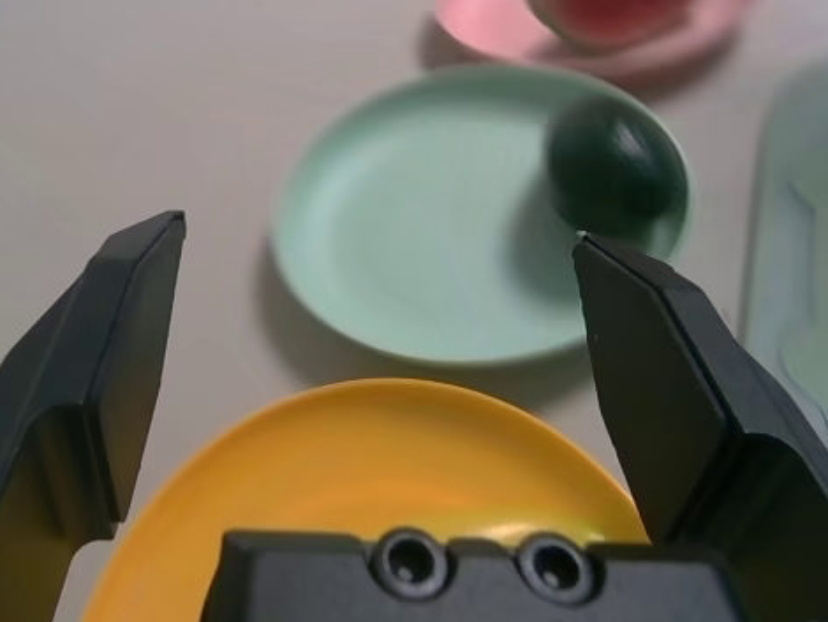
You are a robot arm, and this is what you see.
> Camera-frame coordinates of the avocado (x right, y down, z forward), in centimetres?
(11.7, -1.9, 27.9)
